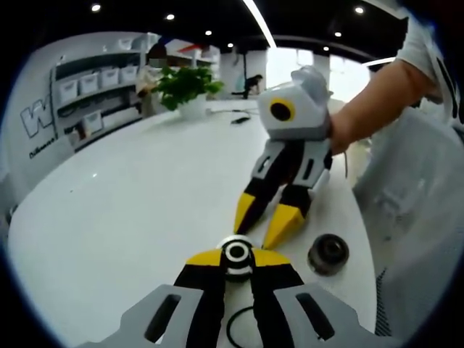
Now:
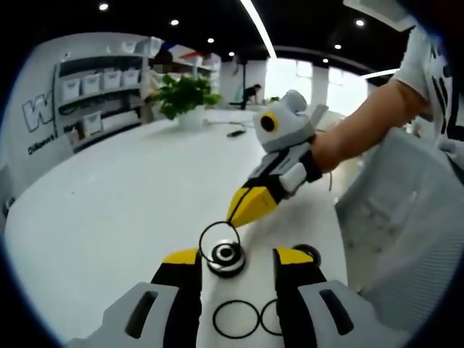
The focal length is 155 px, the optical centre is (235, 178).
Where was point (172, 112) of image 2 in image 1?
[173, 102]
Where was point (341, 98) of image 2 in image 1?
[344, 86]
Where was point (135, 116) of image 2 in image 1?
[136, 112]
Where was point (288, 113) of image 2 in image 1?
moved
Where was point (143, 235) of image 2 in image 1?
[143, 234]
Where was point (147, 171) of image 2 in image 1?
[148, 163]
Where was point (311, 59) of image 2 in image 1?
[311, 48]
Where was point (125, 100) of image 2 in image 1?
[125, 97]
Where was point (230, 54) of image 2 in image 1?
[229, 45]
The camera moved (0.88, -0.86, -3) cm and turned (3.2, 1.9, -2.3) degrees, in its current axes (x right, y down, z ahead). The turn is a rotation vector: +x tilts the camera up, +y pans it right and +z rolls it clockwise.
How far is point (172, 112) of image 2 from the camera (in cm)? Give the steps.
Match in image 1: (173, 102)
Lens distortion: too large to triangulate
Estimated depth ≈ 65.8 cm
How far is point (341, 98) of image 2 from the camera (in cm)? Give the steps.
Match in image 1: (344, 86)
Lens distortion: too large to triangulate
Estimated depth ≈ 349.2 cm
